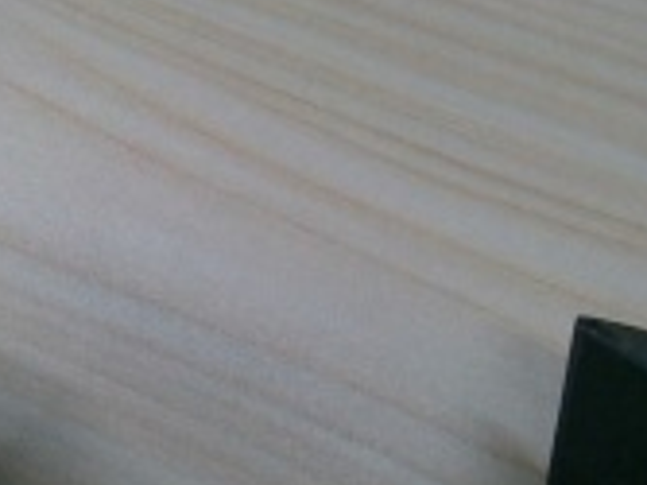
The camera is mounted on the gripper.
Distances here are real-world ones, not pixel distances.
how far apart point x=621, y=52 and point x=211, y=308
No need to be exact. 9 centimeters
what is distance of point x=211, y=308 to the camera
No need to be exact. 12 centimeters
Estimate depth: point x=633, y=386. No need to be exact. 8 centimeters
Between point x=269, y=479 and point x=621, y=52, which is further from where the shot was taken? point x=621, y=52
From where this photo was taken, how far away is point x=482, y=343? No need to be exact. 12 centimeters
